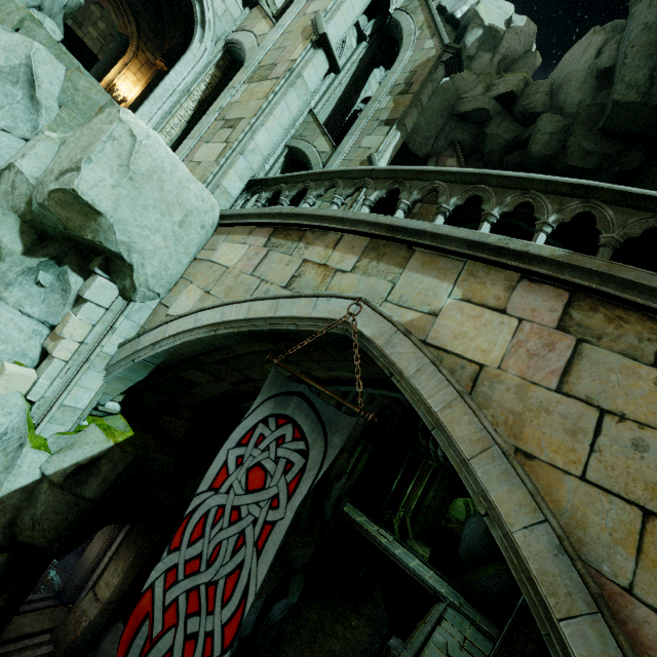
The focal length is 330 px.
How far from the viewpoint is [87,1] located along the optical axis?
62.7ft

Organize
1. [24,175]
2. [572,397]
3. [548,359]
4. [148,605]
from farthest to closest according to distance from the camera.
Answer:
[24,175] → [148,605] → [548,359] → [572,397]

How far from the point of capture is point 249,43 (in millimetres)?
10086

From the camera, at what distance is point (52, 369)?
619 centimetres

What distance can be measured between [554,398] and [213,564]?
4214 millimetres

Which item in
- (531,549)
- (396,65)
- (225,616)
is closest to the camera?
(531,549)

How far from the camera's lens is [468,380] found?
11.8ft

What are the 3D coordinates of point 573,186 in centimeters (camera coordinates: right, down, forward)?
(311, -180, 417)

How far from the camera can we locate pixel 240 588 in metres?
3.56

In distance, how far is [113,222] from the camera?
218 inches

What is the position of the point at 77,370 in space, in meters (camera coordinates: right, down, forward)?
(-4.85, 0.80, 6.34)

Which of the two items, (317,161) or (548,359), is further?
(317,161)

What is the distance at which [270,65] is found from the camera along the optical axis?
8586 mm

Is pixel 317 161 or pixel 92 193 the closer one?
pixel 92 193

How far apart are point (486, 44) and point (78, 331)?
26952 mm

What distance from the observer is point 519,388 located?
3.34m

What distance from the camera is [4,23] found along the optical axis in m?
6.95

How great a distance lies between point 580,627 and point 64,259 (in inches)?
340

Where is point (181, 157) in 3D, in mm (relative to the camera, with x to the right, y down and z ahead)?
(-3745, -4345, 8352)

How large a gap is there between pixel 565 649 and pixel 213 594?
3.44 metres

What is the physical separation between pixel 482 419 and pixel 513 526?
0.90 metres

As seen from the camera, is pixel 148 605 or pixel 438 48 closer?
pixel 148 605

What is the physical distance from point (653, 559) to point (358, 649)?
18886 mm
